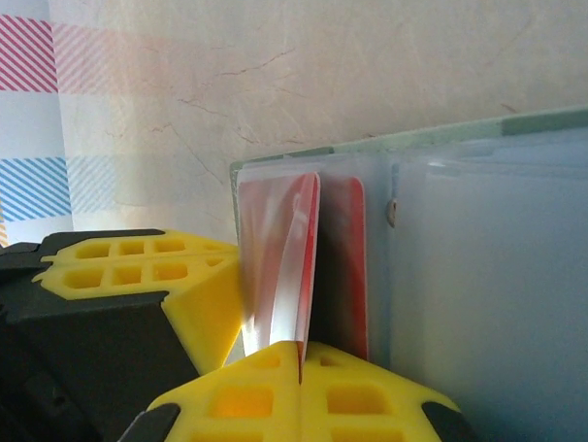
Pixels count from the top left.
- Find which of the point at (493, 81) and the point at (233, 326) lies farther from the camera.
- The point at (233, 326)
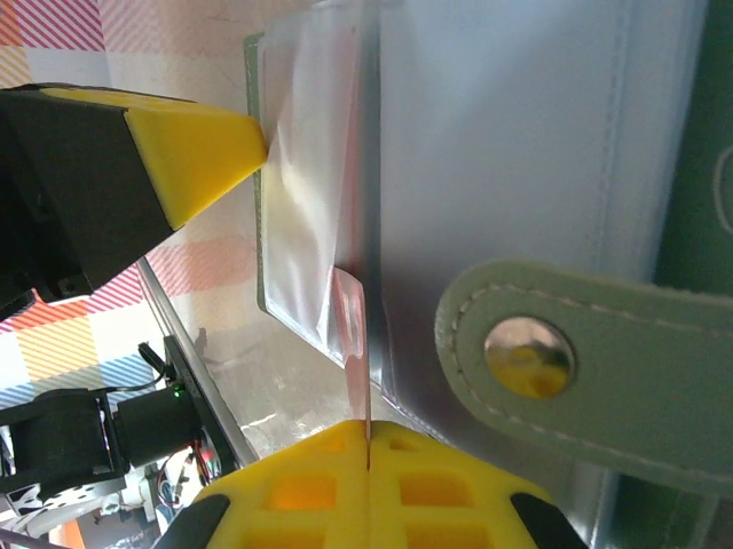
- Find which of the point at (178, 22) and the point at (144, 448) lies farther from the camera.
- The point at (144, 448)
